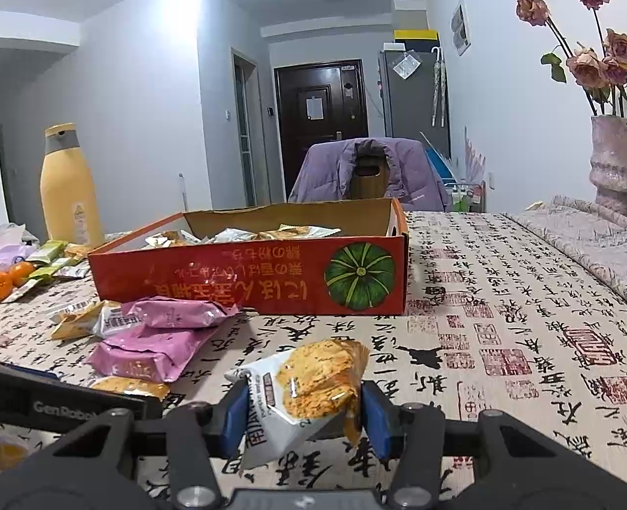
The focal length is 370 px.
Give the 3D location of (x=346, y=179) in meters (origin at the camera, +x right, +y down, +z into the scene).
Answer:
(0.117, -0.269, 1.295)

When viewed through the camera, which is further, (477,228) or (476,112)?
(476,112)

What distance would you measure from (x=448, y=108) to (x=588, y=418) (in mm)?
3144

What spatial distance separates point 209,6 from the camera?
2726mm

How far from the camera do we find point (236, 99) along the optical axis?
351.2cm

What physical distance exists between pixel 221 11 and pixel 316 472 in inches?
154.16

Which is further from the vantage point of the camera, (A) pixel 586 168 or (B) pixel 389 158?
(B) pixel 389 158

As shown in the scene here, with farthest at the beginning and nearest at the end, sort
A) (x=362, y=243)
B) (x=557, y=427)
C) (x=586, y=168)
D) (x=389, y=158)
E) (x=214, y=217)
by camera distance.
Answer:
(x=389, y=158) > (x=586, y=168) > (x=214, y=217) > (x=362, y=243) > (x=557, y=427)

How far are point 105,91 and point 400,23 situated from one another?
116.25 inches

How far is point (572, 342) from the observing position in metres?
0.23

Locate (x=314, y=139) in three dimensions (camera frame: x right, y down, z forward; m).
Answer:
(0.024, -1.557, 4.778)

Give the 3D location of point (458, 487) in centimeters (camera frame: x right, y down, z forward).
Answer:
(6.6, 10.0, 13.0)

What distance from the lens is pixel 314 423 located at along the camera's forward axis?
114 millimetres

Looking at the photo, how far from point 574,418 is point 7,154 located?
16.087 ft

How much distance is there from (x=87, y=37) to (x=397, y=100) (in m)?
3.00

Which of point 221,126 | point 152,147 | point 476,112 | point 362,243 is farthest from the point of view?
point 221,126

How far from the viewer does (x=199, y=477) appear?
56 mm

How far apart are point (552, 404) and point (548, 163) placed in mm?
1243

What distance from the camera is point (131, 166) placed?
290.6cm

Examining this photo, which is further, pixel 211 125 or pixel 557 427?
pixel 211 125

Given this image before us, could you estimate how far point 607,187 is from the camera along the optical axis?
0.54 meters

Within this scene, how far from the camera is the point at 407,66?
278.3 cm

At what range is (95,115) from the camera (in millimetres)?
2817
